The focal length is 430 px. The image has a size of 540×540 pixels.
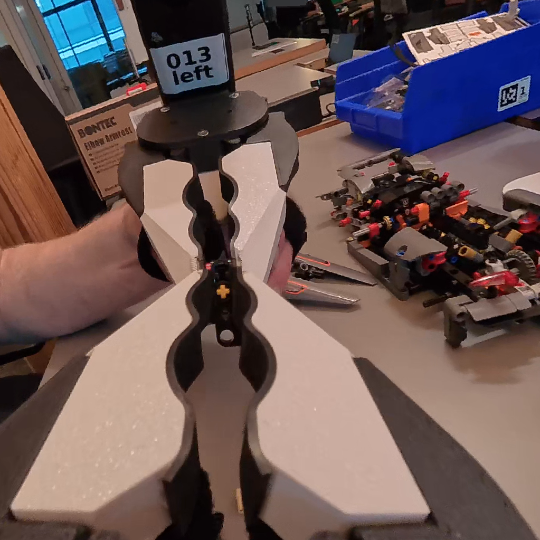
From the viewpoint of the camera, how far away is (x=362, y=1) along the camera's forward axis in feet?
16.618

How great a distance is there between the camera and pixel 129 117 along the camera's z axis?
75.3cm

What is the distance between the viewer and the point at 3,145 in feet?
2.264

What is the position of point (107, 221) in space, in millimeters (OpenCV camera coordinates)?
(-140, -39, 351)

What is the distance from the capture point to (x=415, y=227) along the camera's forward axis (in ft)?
1.192

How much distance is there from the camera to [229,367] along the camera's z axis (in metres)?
0.315

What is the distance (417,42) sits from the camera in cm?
72.3

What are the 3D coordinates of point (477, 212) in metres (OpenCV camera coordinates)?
(0.161, -0.042, 0.369)

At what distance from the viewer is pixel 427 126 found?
58.2 cm

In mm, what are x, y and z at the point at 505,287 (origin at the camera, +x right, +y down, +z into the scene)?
(140, 14, 277)

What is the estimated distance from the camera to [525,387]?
9.80 inches

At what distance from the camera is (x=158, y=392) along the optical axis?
3.14 inches
